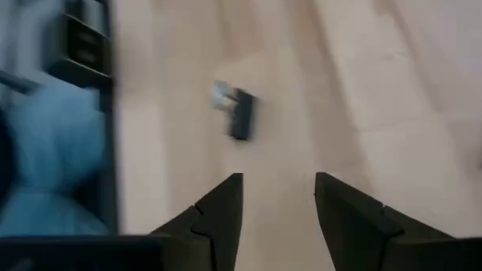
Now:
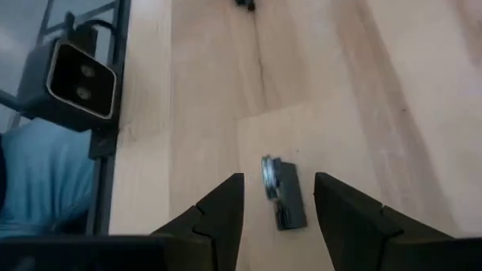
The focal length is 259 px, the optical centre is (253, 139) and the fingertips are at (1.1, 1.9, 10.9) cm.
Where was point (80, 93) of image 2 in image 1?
[86, 56]
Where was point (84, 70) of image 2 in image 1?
[83, 37]
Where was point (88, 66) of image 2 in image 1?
[87, 34]
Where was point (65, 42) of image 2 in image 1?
[67, 14]
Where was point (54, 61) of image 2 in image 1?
[63, 31]
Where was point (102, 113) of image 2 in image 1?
[104, 73]
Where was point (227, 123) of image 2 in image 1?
[201, 72]
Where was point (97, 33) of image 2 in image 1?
[87, 4]
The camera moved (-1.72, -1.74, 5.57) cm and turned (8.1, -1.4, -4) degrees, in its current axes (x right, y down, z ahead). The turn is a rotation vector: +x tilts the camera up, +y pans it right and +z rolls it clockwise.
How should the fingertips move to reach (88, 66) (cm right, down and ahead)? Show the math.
In image 1: (87, 34)
Lens distortion: small
With the camera's turn undone = (87, 34) rotated by (-8.1, 1.4, 4) degrees = (109, 66)
Parallax in x = 109 - 88 = 21 px
Pixels from centre = 109 - 253 = -144 px
Depth = (focal length * move right - pixels from centre * move ahead) / parallax = (259 * (-1.72) - (-144) * 5.57) / 21 = (-445.48 - (-802.08)) / 21 = 356.6 / 21 = 17.0 cm
Right of the camera: about -11.0 cm
Down from the camera: about -4.9 cm
Offset = (right, down, depth) - fingertips = (-11.0, -4.9, 17.0) - (1.1, 1.9, 10.9) = (-12.1, -6.8, 6.1) cm
If I closed now, would that point be between the fingertips? no
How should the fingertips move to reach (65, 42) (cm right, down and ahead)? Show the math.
In image 1: (67, 14)
Lens distortion: small
With the camera's turn undone = (67, 14) rotated by (-8.1, 1.4, 4) degrees = (94, 47)
Parallax in x = 94 - 65 = 29 px
Pixels from centre = 94 - 253 = -159 px
Depth = (focal length * move right - pixels from centre * move ahead) / parallax = (259 * (-1.72) - (-159) * 5.57) / 29 = (-445.48 - (-885.63)) / 29 = 440.15 / 29 = 15.2 cm
Right of the camera: about -11.2 cm
Down from the camera: about -5.8 cm
Offset = (right, down, depth) - fingertips = (-11.2, -5.8, 15.2) - (1.1, 1.9, 10.9) = (-12.3, -7.7, 4.3) cm
If I closed now, would that point be between the fingertips? no
